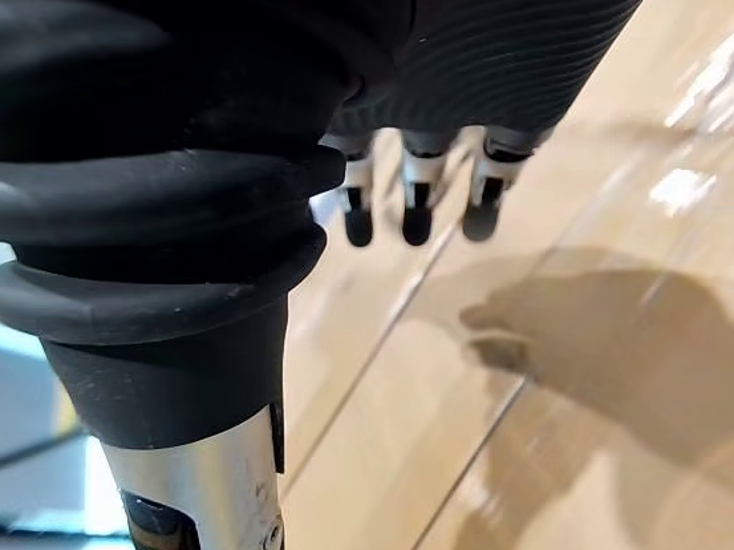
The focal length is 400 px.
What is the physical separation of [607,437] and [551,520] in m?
0.03

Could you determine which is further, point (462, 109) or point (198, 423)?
point (462, 109)

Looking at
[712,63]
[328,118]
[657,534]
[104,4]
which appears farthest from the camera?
[712,63]

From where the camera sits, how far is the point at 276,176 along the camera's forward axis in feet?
0.18

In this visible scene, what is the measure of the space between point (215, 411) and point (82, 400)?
0.02 meters

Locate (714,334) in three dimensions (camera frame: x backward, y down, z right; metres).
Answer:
(-0.097, 0.014, 0.085)

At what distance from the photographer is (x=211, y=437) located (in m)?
0.07

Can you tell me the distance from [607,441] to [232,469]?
93 mm

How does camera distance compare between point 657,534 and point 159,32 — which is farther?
point 657,534

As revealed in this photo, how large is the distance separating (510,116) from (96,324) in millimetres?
98

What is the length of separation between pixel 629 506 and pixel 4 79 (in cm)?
13.4

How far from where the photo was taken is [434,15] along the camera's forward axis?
68 millimetres

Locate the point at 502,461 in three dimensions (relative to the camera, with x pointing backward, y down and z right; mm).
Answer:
(-120, 57, 41)

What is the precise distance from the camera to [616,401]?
0.11 metres

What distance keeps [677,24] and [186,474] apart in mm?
200

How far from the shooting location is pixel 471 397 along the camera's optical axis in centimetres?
13.8

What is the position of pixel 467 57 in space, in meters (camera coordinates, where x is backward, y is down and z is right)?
(-0.081, -0.043, 0.020)

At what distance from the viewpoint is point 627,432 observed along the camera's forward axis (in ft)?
0.33

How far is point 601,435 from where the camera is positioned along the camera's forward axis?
0.346 feet

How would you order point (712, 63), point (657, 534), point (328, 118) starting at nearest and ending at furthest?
point (328, 118) < point (657, 534) < point (712, 63)

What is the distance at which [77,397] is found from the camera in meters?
0.06

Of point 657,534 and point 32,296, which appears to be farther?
point 657,534

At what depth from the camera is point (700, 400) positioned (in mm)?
94
